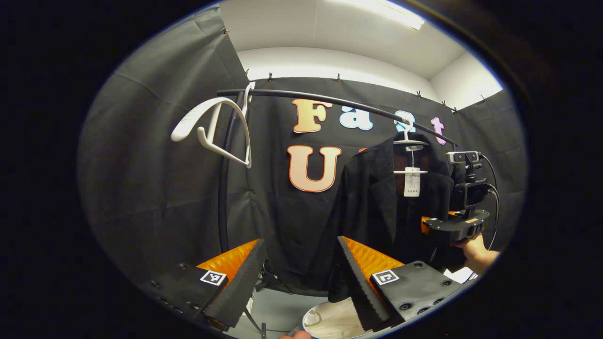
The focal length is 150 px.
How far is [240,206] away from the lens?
0.86 meters

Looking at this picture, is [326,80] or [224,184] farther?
[326,80]

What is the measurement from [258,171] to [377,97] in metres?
1.08

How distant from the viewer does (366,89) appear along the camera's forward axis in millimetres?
928

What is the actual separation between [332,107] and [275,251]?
127.8cm

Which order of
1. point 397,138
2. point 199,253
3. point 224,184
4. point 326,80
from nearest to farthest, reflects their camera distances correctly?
point 224,184, point 397,138, point 199,253, point 326,80

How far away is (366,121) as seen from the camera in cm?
89.1

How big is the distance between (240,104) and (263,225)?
0.93 meters

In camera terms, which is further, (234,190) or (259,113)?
(259,113)

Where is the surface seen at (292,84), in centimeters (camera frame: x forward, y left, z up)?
(103.1, 7.3, 80.9)

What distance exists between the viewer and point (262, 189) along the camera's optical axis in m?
1.00

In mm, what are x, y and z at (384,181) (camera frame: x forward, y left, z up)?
(356, -220, -30)

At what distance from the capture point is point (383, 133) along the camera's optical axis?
865 mm

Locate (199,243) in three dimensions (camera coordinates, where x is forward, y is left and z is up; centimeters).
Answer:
(51.8, 48.8, -38.8)

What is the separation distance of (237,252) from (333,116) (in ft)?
3.32

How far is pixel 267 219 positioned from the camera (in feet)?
3.27

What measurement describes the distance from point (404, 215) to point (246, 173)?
91.3cm

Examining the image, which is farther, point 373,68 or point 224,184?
point 373,68

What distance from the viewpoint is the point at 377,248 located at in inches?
14.07

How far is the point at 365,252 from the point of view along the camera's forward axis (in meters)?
0.10

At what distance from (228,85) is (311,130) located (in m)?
0.63

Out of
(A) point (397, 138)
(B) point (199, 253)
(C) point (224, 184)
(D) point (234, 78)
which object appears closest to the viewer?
(C) point (224, 184)

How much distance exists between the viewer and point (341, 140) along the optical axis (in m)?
0.91
